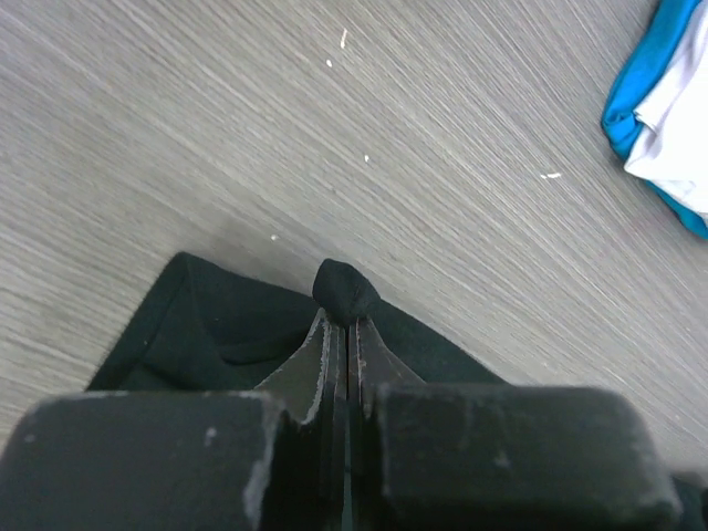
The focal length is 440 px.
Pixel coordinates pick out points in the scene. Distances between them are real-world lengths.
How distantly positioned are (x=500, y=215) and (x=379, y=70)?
12.9cm

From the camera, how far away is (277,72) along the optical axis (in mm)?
226

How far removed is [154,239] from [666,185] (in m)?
0.380

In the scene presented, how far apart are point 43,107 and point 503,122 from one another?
26.6cm

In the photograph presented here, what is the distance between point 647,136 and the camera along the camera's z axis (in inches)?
13.30

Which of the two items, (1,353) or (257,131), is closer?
(1,353)

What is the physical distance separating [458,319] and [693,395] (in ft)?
1.104

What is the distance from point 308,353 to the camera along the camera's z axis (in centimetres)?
10.1

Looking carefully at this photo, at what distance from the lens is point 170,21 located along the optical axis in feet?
0.661

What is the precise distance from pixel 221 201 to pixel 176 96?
0.174ft

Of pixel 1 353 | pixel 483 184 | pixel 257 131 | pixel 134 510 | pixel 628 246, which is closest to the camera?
pixel 134 510

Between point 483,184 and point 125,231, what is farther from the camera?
point 483,184

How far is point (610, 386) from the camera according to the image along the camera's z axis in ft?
1.250

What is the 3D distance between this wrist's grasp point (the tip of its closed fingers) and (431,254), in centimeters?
14.3

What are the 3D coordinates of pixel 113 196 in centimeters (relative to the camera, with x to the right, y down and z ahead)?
(-11.0, -3.3, 19.6)

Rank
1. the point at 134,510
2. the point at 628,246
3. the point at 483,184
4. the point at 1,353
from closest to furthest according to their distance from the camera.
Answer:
the point at 134,510, the point at 1,353, the point at 483,184, the point at 628,246

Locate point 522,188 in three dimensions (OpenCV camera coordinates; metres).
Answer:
(0.122, -0.058, 0.314)

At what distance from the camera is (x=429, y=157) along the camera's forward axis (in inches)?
10.79

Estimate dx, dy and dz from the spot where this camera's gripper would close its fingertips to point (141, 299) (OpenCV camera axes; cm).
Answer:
(-9.8, -0.3, 5.5)

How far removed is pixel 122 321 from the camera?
0.202 metres

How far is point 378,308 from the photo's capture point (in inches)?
10.19

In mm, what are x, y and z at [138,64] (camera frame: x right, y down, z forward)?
(-99, -93, 197)

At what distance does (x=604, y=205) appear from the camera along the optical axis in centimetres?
35.9

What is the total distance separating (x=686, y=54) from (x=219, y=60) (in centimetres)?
35.2

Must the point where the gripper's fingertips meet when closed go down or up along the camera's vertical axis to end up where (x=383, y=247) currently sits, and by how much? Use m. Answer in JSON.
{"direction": "up", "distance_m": 0.031}

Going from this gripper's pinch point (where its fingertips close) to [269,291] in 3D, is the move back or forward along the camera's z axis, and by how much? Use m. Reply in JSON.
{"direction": "forward", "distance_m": 0.081}
